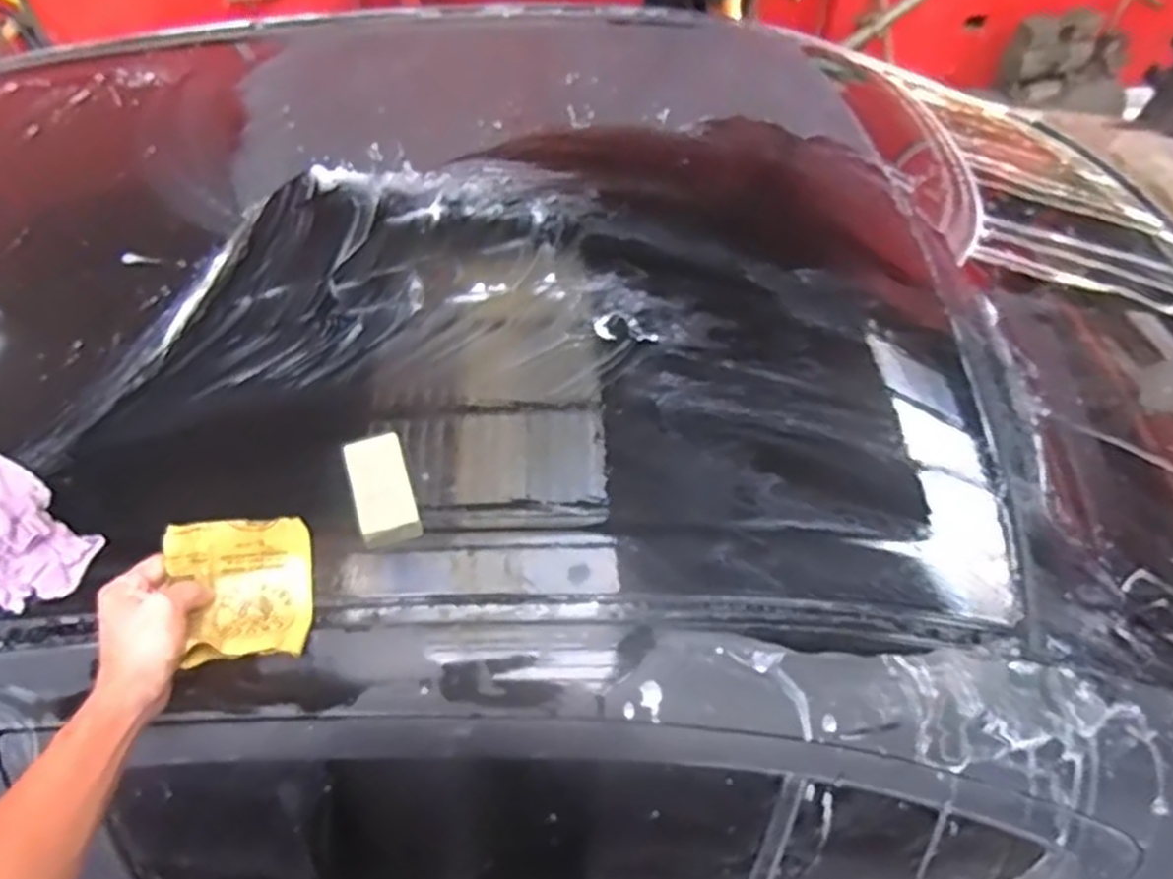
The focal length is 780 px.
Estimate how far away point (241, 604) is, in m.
0.610
